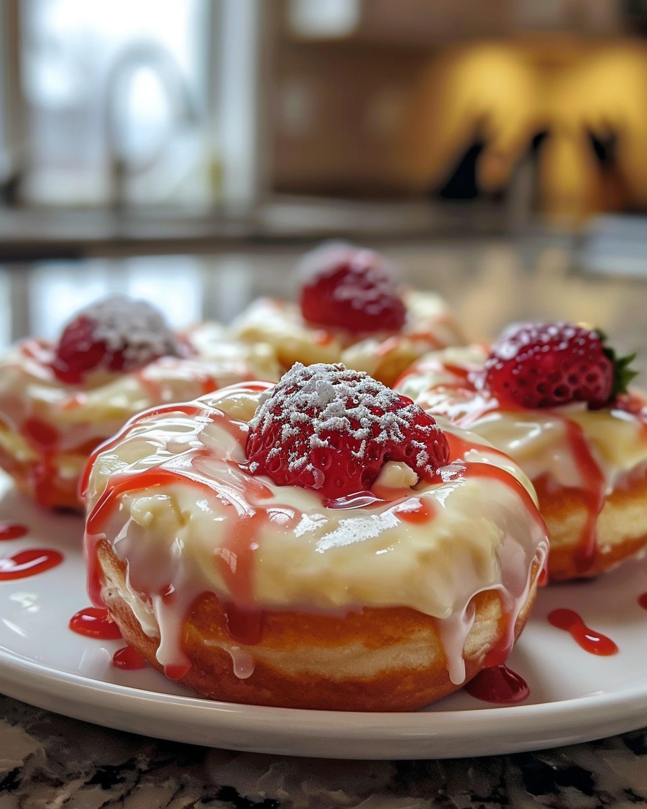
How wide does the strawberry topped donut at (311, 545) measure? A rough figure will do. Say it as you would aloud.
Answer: Eight centimetres.
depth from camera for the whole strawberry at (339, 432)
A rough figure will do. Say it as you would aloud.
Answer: Twenty-six centimetres.
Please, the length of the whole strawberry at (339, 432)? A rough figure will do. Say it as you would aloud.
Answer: Four centimetres.
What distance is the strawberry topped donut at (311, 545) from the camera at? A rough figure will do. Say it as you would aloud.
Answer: Twenty-five centimetres.
